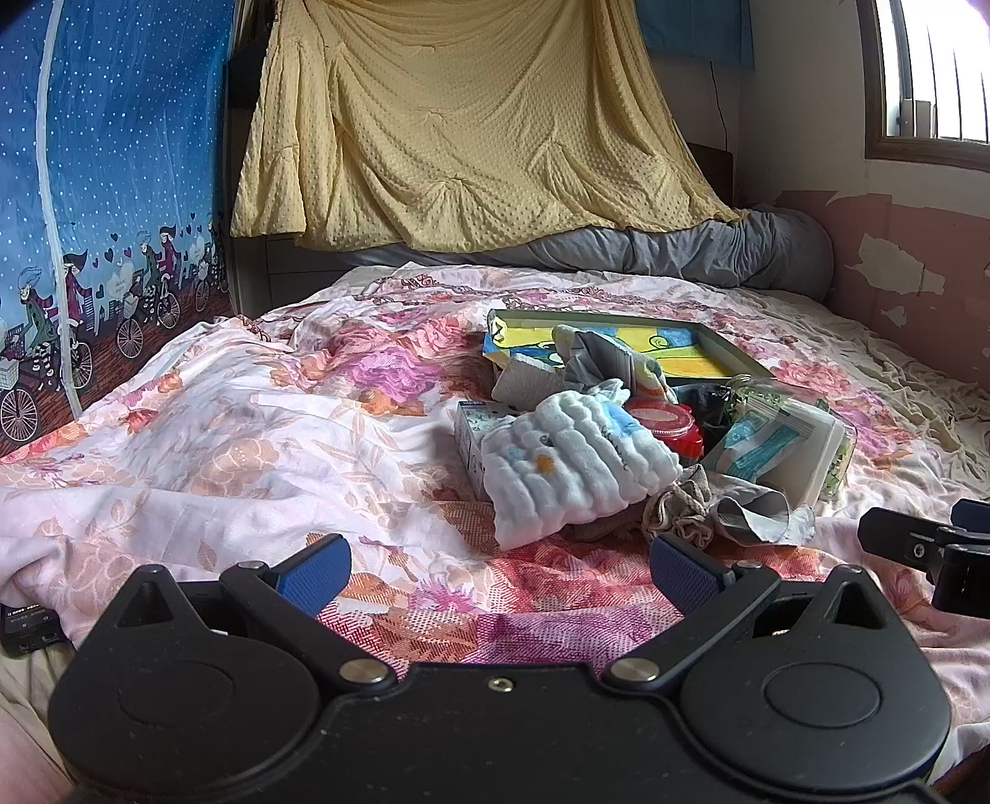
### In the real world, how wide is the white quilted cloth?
11.2 centimetres.

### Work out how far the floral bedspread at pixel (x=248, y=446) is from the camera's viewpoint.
27.4 centimetres.

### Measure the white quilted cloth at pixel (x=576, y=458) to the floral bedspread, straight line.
21.3 centimetres.

